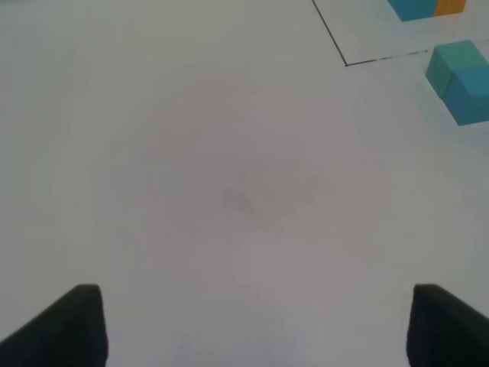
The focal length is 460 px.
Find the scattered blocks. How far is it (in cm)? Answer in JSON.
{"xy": [462, 81], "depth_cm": 45.9}
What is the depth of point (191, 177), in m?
0.44
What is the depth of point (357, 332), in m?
0.35
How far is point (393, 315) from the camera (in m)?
0.35
